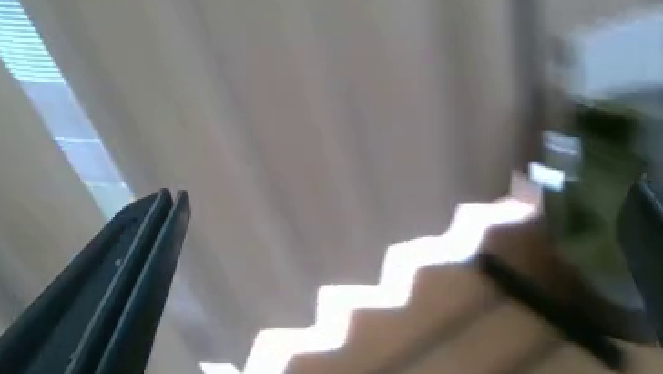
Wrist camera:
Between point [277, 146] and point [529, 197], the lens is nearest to point [277, 146].
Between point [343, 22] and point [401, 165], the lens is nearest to point [343, 22].
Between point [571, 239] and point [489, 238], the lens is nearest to point [571, 239].
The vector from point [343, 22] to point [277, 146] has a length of 22.2 cm.
